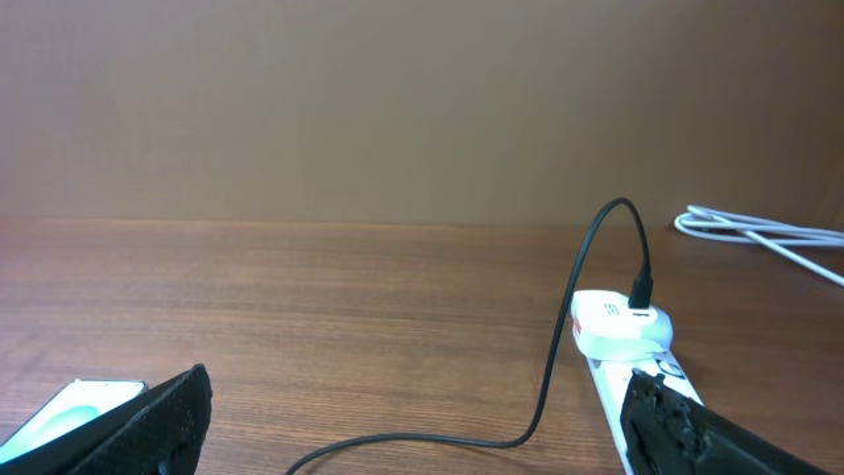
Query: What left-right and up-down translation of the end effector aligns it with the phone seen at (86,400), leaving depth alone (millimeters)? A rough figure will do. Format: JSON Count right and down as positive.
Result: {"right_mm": -261, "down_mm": 184}
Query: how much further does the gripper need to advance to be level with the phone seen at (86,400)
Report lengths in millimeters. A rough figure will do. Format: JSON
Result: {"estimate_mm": 175}
